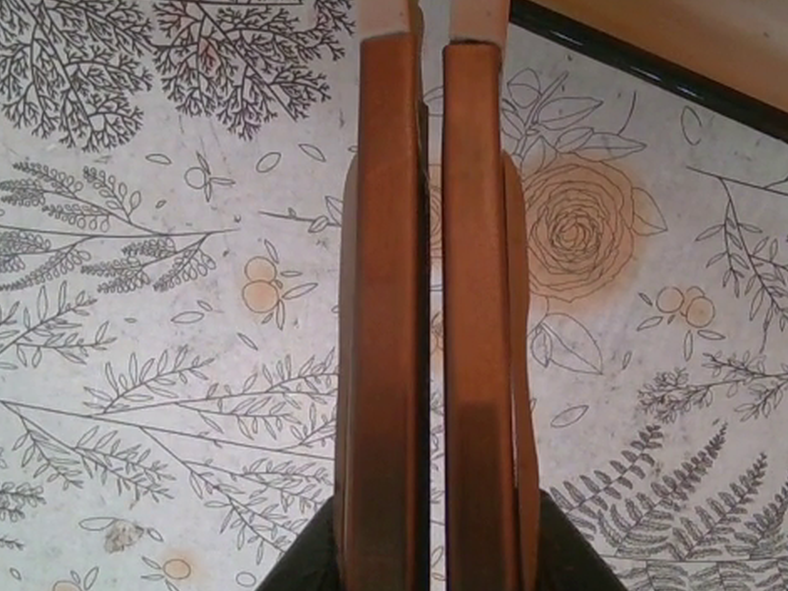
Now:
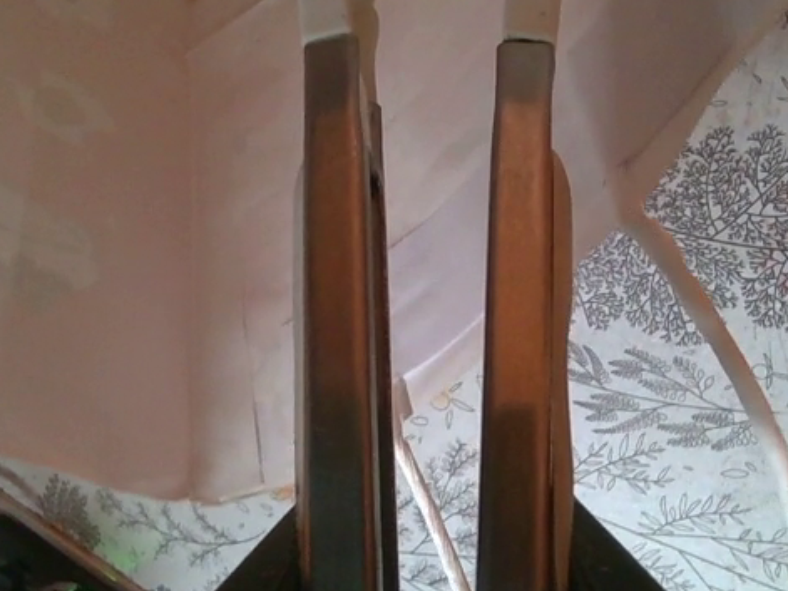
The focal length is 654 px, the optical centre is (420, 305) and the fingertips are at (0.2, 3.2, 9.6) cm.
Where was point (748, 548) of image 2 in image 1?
[218, 406]
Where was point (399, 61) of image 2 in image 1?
out of view
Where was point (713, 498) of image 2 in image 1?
[168, 353]
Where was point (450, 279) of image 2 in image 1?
out of view
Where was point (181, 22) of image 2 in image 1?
out of view
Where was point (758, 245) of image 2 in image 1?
out of view
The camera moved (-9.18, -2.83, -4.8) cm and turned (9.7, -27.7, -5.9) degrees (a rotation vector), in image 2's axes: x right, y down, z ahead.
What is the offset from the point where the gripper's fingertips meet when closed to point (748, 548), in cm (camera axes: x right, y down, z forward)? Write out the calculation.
Same point in image 1: (218, 406)
Lens distortion: small
With the camera's turn undone = (218, 406) rotated by (-9.7, 27.7, 5.9) degrees = (525, 515)
Disparity in x = 525 - 748 = -223 px
Pixels from centre = 525 - 420 = 105 px
Depth = (focal length * move right - pixels from centre * move ahead) / disparity = (654 * (-9.18) - 105 * (-4.8)) / (-223) = (-6003.72 - (-504)) / (-223) = -5499.72 / (-223) = 24.7 cm
Right of the camera: about 12.5 cm
Down from the camera: about 9.3 cm
From the fingertips = (right, down, depth) - fingertips = (12.5, 9.3, 24.7) - (0.2, 3.2, 9.6) = (12.3, 6.1, 15.1) cm
Between the fingers? no
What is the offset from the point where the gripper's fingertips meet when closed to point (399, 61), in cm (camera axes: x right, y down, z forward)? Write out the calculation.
Same point in image 1: out of view, so can't triangulate
Depth: about 23.7 cm
Right of the camera = (x - centre x) * depth / focal length = (399 - 420) * 23.7 / 654 = -0.8 cm
Down from the camera = (y - centre y) * depth / focal length = (61 - 305) * 23.7 / 654 = -8.8 cm
From the fingertips = (right, down, depth) - fingertips = (-0.8, -8.8, 23.7) - (0.2, 3.2, 9.6) = (-1.0, -12.0, 14.1) cm
Between the fingers? no
